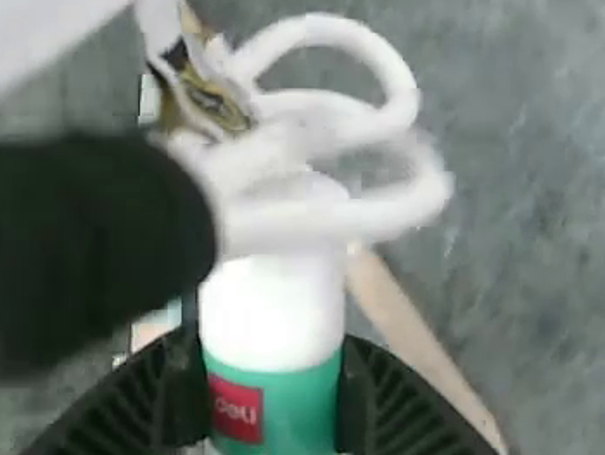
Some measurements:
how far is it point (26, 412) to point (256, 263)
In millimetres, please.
120 millimeters
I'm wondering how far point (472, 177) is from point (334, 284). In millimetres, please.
99 millimeters
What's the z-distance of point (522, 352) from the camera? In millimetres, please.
203 millimeters
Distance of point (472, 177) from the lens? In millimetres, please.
206 millimeters
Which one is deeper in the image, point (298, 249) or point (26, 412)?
point (26, 412)
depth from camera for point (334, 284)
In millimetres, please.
118 millimeters
